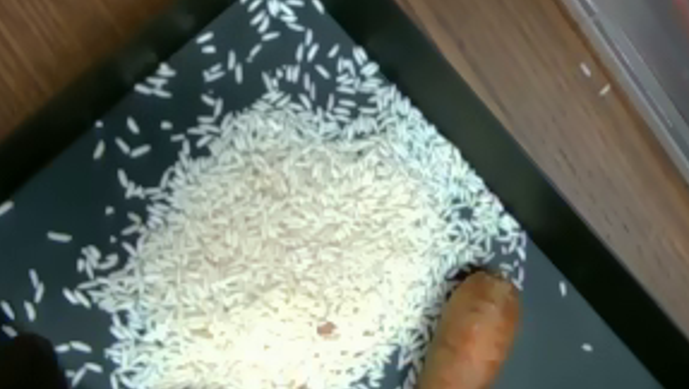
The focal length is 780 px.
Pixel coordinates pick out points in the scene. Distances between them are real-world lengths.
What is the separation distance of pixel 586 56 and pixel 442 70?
0.07 meters

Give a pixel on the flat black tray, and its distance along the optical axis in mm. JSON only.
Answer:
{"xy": [30, 210], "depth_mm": 271}

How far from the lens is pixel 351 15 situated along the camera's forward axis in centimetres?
28.2

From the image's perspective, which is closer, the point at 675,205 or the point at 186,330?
the point at 186,330

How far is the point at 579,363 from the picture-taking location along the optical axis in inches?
12.30

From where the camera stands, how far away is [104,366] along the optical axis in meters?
0.28

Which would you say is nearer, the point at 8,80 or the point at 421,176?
the point at 8,80

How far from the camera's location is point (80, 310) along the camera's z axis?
276 mm

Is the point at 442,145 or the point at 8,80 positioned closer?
the point at 8,80

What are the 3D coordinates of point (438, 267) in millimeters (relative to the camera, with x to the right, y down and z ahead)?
(36, 27, 297)

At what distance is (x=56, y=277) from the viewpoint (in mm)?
274

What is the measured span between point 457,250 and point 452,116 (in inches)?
2.02

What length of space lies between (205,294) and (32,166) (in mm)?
71

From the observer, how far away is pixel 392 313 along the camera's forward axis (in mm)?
295

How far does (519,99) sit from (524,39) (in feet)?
0.08

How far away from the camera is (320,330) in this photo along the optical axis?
0.29 m

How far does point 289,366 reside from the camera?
0.29 meters

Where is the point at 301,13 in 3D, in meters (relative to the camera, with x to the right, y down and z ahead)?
(-0.015, -0.066, 0.282)
